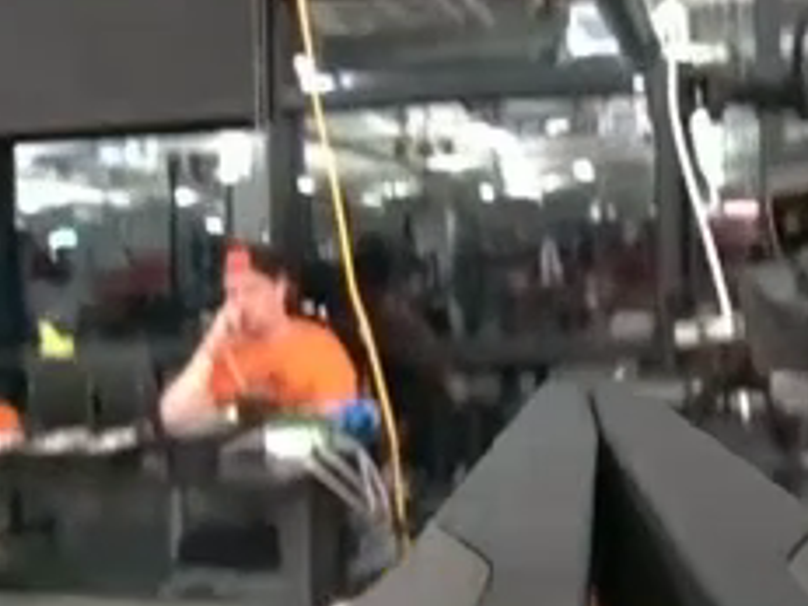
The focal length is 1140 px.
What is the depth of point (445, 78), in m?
3.806
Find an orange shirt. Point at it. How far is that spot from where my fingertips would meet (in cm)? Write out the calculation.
Where the fingertips would meet: pixel (580, 427), depth ≈ 11.0 cm
Orange shirt: pixel (292, 369), depth ≈ 301.6 cm
Ahead = object depth - fingertip depth = 301.6 - 11.0 = 290.6 cm
Right of the fingertips ≈ -49.6 cm
Down from the fingertips ≈ 35.4 cm
Total distance = √(ahead² + right² + down²) = √(290.6² + (-49.6)² + 35.4²) = 296.9 cm
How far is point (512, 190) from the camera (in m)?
3.742
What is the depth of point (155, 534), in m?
3.577
